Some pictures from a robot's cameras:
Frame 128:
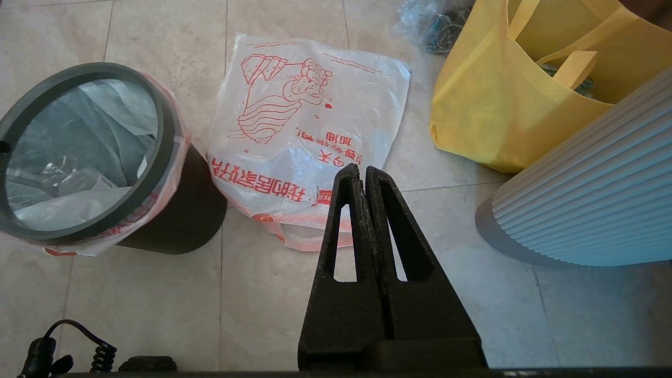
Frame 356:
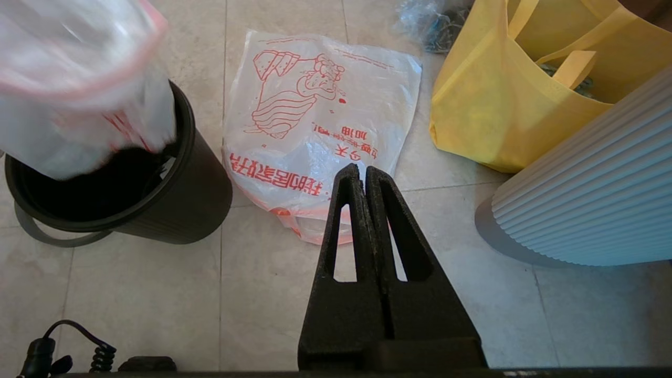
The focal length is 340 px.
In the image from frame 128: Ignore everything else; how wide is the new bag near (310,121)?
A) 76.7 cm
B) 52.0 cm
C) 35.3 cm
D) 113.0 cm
C) 35.3 cm
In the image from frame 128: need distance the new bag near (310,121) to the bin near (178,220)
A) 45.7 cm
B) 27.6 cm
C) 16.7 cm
B) 27.6 cm
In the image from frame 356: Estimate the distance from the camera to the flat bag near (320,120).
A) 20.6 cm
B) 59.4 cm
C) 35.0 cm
B) 59.4 cm
